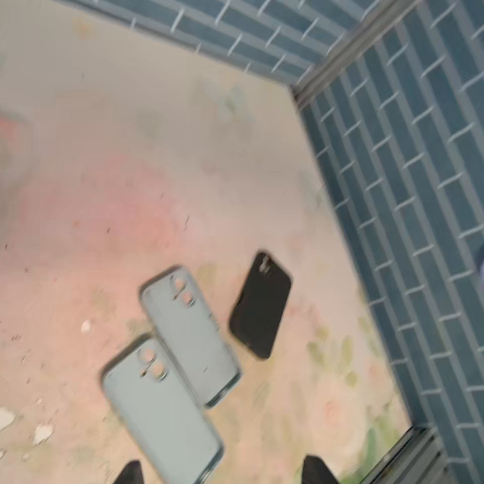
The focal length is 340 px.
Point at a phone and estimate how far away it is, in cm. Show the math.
Location: (148, 392)
Endpoints: (122, 352), (207, 477)
Size in the image = √((207 - 122)² + (477 - 352)²) = 151 px
Real size ≈ 15.6 cm
Distance = focal length × real size / size in the image = 340 × 15.6 / 151 = 35.1 cm
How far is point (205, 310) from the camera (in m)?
0.435
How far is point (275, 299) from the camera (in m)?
0.510
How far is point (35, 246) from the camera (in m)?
0.336
